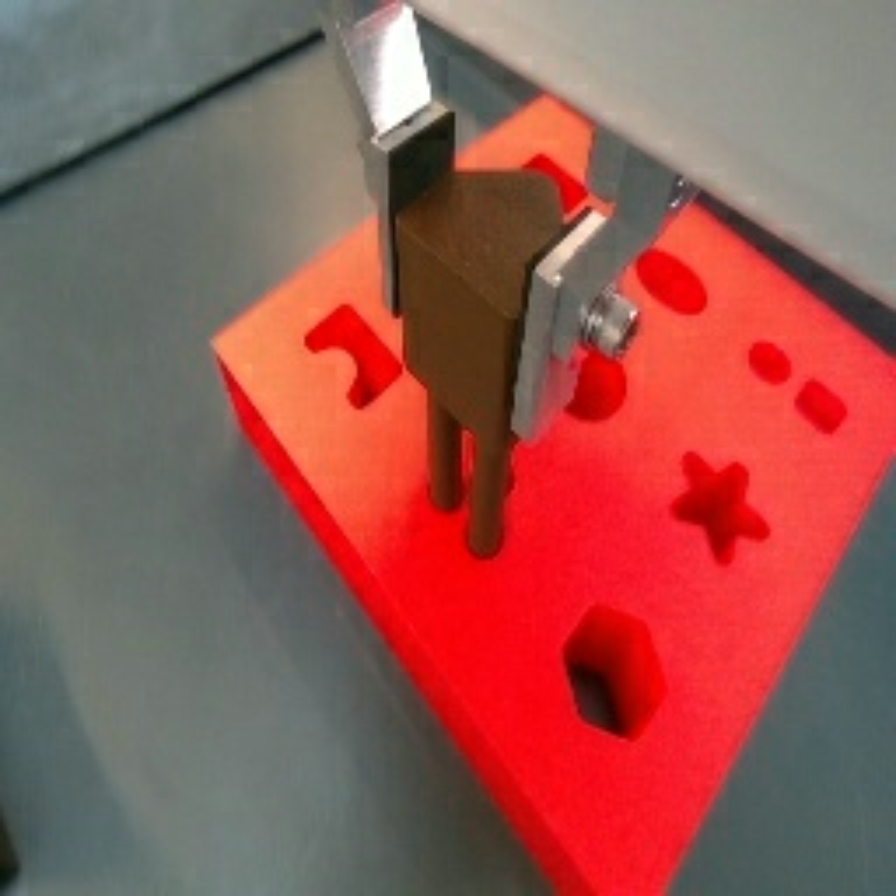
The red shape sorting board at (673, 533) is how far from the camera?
210 millimetres.
